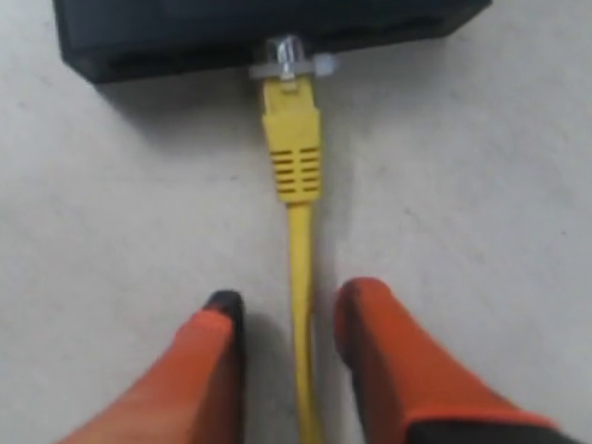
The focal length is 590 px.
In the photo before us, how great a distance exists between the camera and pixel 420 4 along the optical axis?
0.358 ft

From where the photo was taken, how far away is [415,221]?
137 millimetres

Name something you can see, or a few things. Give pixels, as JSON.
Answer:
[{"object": "yellow ethernet cable", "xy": [292, 155]}]

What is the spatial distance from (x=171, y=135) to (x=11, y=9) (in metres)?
0.043

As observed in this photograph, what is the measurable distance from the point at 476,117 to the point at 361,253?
1.66 inches

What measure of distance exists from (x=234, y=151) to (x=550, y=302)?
8.1 cm

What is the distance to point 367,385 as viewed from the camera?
0.107 m

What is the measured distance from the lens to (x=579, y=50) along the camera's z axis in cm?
14.1

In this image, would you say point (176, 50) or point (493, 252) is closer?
point (176, 50)

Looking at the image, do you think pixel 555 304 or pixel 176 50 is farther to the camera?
pixel 555 304

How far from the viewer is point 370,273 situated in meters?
0.136

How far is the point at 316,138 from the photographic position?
11.4cm

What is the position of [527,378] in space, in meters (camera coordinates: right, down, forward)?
(0.053, 0.035, 0.140)

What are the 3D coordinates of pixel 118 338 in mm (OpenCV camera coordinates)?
(-37, 24, 129)

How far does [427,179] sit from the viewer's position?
13.7 cm

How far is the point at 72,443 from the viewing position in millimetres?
71

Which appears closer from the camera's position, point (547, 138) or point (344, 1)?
point (344, 1)

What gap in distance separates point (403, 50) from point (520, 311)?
0.066m
